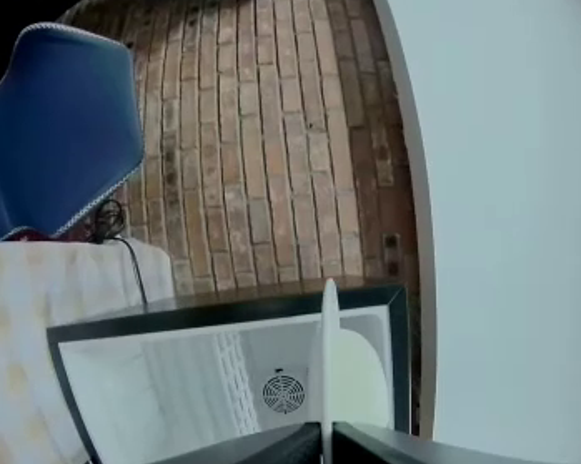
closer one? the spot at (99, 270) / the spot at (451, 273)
The spot at (99, 270).
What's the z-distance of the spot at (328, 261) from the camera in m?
About 0.652 m.
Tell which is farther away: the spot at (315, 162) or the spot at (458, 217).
The spot at (315, 162).
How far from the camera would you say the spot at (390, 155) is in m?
About 0.675 m.
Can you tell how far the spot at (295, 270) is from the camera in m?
About 0.655 m.
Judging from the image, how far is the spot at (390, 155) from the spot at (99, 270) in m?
About 0.725 m.
